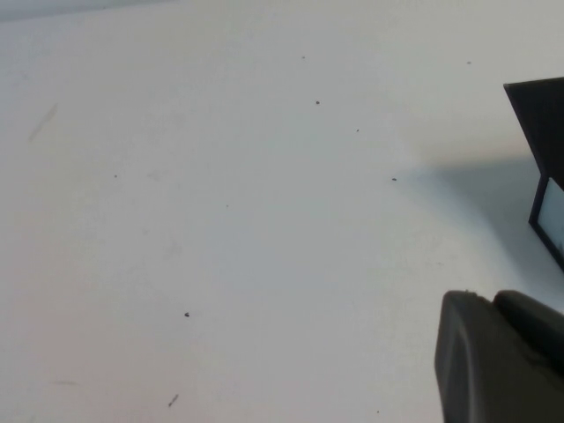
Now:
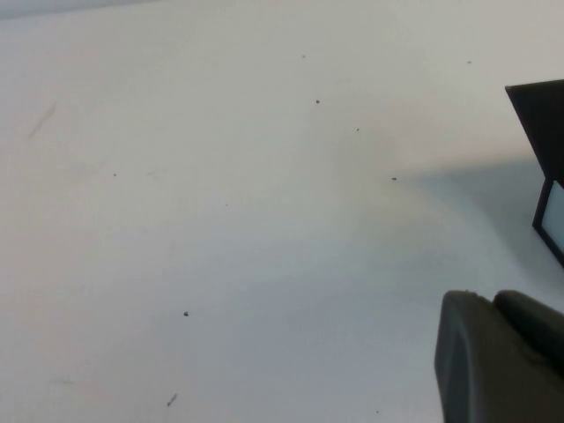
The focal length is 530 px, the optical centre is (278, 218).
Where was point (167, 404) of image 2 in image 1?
[169, 405]
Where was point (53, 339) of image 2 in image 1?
[55, 341]
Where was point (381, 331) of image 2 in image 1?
[379, 331]
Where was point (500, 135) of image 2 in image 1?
[498, 135]
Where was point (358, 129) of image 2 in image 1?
[357, 130]
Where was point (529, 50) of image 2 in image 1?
[527, 50]
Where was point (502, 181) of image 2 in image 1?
[500, 180]
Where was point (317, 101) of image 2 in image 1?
[317, 102]
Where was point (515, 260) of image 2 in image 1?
[512, 259]
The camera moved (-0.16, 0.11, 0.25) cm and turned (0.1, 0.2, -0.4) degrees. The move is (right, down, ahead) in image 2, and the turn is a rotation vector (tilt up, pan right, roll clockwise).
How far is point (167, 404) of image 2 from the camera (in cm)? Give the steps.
In image 1: (169, 405)
Lens distortion: small
With the camera's turn undone = (169, 405) rotated by (-0.1, -0.2, 0.4) degrees = (166, 405)
Disparity in x = 166 - 167 = -1 px, too small to triangulate
Depth by eye: about 23.2 cm
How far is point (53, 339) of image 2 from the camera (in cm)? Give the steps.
In image 1: (55, 341)
Lens distortion: small
With the camera's turn undone = (55, 341) rotated by (-0.1, -0.2, 0.4) degrees = (52, 341)
Disparity in y = 341 - 339 = 2 px, too small to triangulate
Depth by eye: about 26.4 cm
